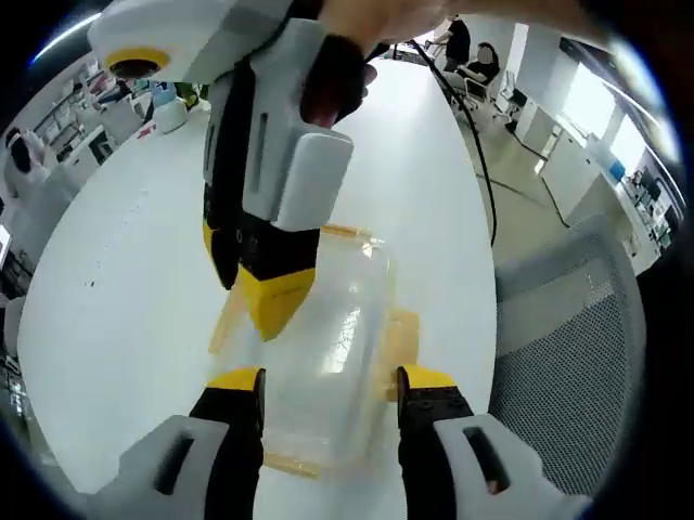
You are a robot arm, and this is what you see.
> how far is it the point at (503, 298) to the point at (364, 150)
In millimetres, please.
331 millimetres
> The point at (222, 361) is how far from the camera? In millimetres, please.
192 millimetres
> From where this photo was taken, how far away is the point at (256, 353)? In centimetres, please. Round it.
20 centimetres
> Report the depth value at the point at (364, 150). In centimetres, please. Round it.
38 centimetres
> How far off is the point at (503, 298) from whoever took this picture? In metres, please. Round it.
0.25 metres
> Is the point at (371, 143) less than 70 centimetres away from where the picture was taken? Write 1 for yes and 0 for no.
1
